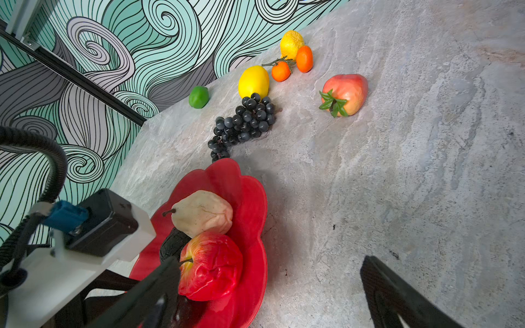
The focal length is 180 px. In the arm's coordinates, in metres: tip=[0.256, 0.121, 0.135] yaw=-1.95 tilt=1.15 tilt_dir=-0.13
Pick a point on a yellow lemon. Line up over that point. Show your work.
Yellow lemon: at (292, 41)
Spot straight below the gripper: (331, 286)
Gap right in the image ≈ 0.011 m (as if seen from straight overhead; perspective puts the point's pixel left of the landing spot)
Gap up in the image ≈ 0.396 m
Image right, in the arm's axes = (cos(yaw), sin(yaw)) = (cos(-1.95), sin(-1.95)) = (-0.370, -0.929)
Image up, in the arm's axes = (-sin(yaw), cos(yaw)) = (0.929, -0.370)
Move = gap right × image right + gap up × image up = 0.011 × (-0.370, -0.929) + 0.396 × (0.929, -0.370) = (0.364, -0.157) m
Goal = tip + move = (0.256, 0.121) + (0.364, -0.157) = (0.620, -0.036) m
Distance to move = √(0.364² + (-0.157)²) = 0.396 m
Lined up before moving (within 0.02 m)? 0.396 ≥ 0.02, so no
